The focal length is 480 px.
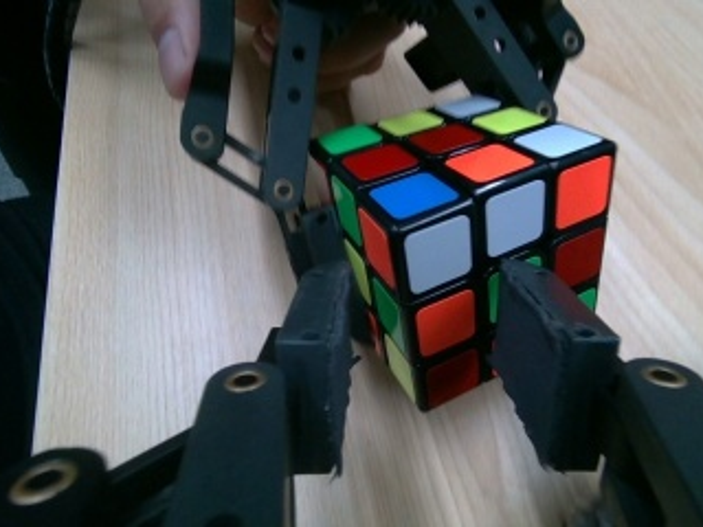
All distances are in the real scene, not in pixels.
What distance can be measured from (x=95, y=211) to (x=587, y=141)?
0.554 ft

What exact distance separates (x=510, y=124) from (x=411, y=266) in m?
0.043

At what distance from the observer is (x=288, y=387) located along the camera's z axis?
0.229 feet

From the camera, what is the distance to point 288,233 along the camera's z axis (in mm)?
127

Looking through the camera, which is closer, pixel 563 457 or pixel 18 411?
pixel 563 457

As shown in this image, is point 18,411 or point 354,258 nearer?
point 354,258

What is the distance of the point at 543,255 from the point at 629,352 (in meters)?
0.084

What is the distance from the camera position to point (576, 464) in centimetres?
7.0

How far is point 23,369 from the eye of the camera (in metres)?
0.203

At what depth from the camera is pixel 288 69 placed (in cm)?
11.6

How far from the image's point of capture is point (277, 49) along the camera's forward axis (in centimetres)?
11.7

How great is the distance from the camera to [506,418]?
0.141 metres

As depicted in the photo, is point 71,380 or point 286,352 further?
point 71,380

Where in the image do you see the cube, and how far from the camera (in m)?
[469,236], 0.095 m

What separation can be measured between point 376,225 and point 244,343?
7.6 cm

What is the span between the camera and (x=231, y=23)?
112 millimetres

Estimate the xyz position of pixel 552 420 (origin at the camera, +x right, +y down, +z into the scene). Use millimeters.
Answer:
(29, 23, 67)

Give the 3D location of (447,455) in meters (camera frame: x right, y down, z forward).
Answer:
(0.028, 0.055, 0.135)
